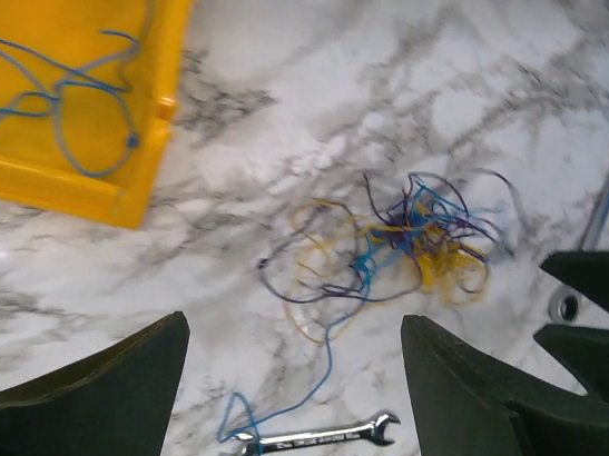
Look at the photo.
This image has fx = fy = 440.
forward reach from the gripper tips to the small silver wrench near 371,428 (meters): 0.049
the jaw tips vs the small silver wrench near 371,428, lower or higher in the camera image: higher
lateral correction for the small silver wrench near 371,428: right
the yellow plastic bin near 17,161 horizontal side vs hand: left
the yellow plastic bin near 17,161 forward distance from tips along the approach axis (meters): 0.096
